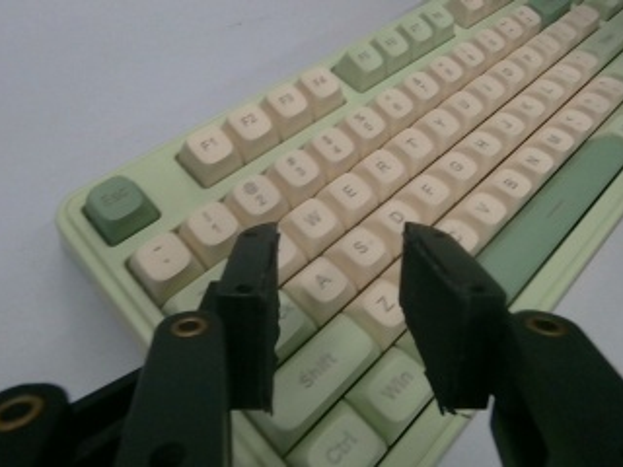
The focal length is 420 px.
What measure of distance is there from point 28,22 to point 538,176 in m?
0.287

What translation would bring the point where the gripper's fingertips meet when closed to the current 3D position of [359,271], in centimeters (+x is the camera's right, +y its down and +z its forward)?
(0.9, 0.6, 2.4)

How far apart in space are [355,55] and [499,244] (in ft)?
0.331

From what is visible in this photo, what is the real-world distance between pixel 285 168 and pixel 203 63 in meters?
0.122

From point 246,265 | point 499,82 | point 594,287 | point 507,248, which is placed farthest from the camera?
point 499,82

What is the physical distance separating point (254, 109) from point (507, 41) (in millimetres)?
141

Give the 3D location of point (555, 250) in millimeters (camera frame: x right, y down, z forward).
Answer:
(90, 6, 159)

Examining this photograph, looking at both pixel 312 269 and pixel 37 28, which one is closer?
pixel 312 269

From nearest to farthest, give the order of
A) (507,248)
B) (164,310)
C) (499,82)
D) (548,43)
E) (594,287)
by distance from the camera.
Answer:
1. (164,310)
2. (507,248)
3. (594,287)
4. (499,82)
5. (548,43)

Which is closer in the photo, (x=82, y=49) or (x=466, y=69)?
(x=466, y=69)

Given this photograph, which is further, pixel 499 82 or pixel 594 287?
pixel 499 82

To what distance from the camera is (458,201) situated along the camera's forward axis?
0.164m

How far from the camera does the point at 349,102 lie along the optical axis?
0.601 feet

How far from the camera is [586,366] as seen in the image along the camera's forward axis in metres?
0.060

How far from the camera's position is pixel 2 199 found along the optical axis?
6.80 inches

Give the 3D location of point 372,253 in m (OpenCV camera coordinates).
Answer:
(0.020, 0.007, 0.140)

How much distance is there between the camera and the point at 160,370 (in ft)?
0.198

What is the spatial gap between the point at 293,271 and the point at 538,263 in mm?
86

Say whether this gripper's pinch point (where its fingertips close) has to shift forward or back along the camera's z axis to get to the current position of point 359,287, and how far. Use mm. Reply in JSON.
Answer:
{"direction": "forward", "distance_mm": 24}

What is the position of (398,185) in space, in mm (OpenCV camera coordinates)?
(33, -18, 162)

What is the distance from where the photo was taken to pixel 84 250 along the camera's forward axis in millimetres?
133

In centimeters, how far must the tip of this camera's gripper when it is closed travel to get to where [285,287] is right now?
2.7

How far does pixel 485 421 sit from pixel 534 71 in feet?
0.540

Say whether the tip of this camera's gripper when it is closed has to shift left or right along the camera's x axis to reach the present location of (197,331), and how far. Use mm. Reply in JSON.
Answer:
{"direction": "left", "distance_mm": 25}

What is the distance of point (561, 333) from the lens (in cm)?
6.7

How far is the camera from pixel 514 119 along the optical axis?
0.185 metres

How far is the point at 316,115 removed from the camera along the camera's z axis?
17.4cm
